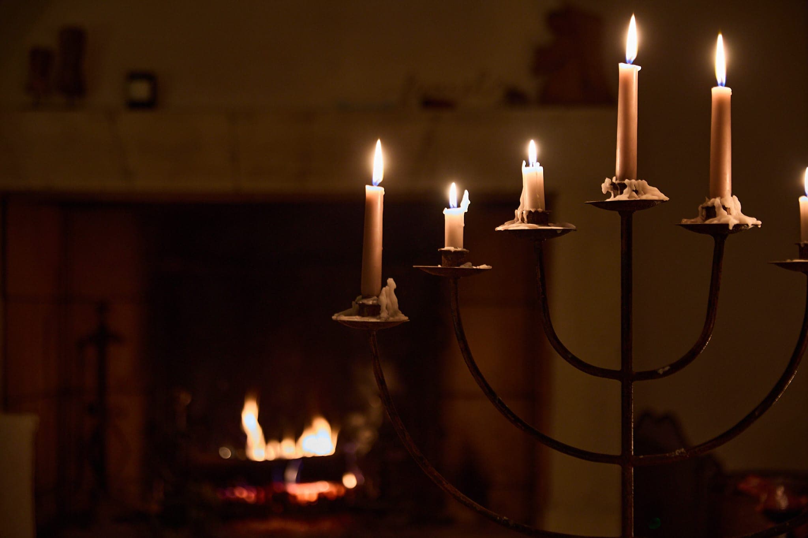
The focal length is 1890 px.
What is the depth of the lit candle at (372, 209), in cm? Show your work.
Edge pixels: (377, 140), (370, 297)
True size ≈ 17.7 cm
Size in pixels = √((377 − 370)² + (297 − 140)²) = 157 px
Distance = focal length × true size / size in pixels = 1890 × 17.7 / 157 = 213.1 cm
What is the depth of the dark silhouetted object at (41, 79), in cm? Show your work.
Edge pixels: (41, 46), (36, 106)
True size ≈ 14.5 cm
Size in pixels = √((41 − 36)² + (106 − 46)²) = 60 px
Distance = focal length × true size / size in pixels = 1890 × 14.5 / 60 = 456.8 cm
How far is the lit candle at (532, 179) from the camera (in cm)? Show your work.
Edge pixels: (531, 139), (534, 211)
True size ≈ 8.1 cm
Size in pixels = √((534 − 531)² + (211 − 139)²) = 72 px
Distance = focal length × true size / size in pixels = 1890 × 8.1 / 72 = 212.6 cm
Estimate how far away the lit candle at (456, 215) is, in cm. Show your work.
Edge pixels: (455, 184), (445, 249)
True size ≈ 7.6 cm
Size in pixels = √((455 − 445)² + (249 − 184)²) = 66 px
Distance = focal length × true size / size in pixels = 1890 × 7.6 / 66 = 217.6 cm
